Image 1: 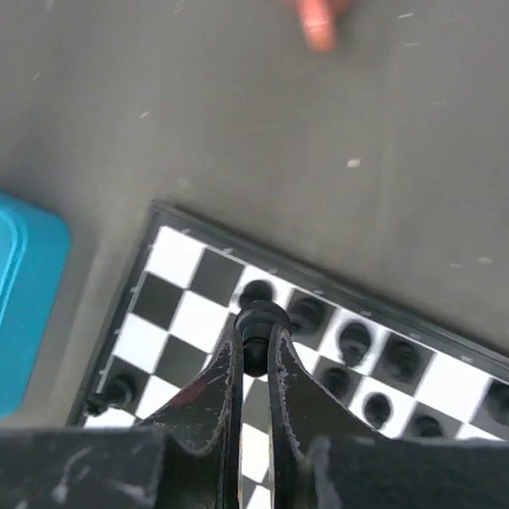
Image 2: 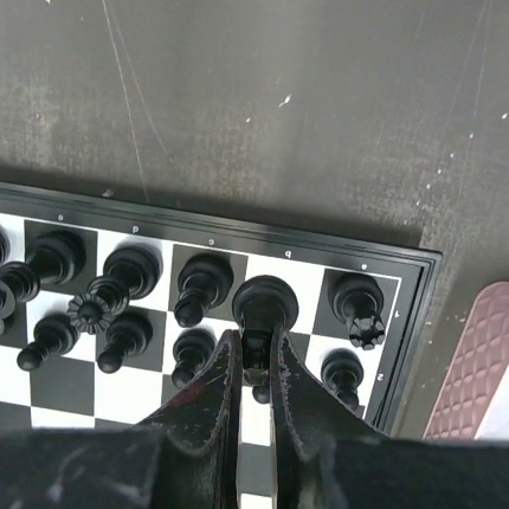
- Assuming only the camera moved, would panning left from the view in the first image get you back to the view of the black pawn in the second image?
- No
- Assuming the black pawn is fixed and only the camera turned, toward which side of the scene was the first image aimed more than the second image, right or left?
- Left
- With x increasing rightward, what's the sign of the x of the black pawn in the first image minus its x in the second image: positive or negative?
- Positive
